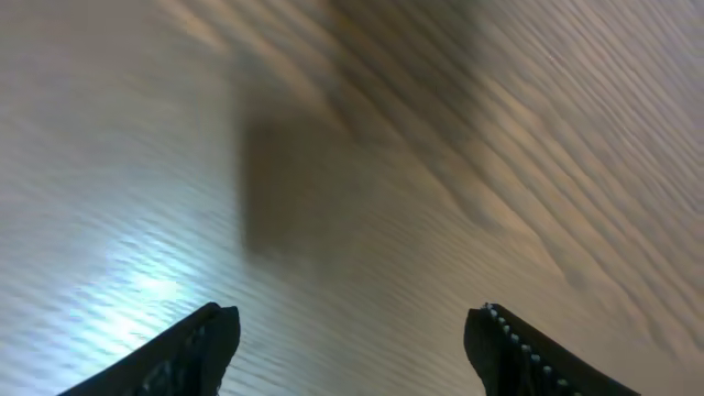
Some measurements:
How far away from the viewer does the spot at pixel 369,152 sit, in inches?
Looks like 6.9in.

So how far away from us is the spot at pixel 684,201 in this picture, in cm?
Estimated at 23.7cm.

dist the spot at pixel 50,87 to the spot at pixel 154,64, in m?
Just about 0.039m.

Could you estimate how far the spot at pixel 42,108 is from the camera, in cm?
Approximately 13.9cm.

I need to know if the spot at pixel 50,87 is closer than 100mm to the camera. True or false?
False.

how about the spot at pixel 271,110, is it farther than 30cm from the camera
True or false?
False.

